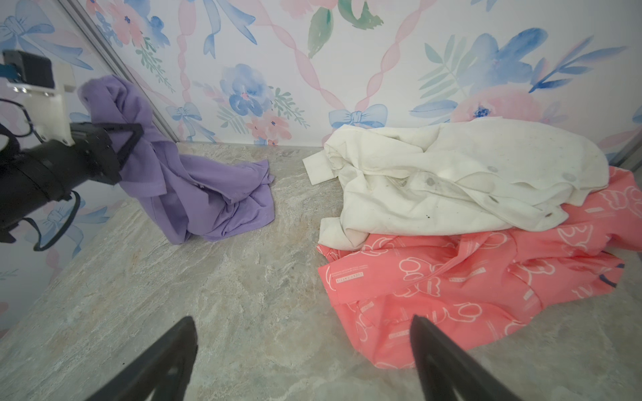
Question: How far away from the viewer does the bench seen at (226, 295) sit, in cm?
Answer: The bench seen at (226, 295) sits about 43.8 cm away.

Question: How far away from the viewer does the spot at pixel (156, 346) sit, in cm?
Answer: The spot at pixel (156, 346) sits about 7.6 cm away.

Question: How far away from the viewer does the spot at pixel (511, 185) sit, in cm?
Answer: The spot at pixel (511, 185) sits about 27.4 cm away.

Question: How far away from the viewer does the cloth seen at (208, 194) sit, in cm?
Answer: The cloth seen at (208, 194) sits about 49.0 cm away.

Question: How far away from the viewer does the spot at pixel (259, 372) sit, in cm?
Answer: The spot at pixel (259, 372) sits about 35.1 cm away.

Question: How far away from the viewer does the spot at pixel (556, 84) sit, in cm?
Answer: The spot at pixel (556, 84) sits about 39.6 cm away.

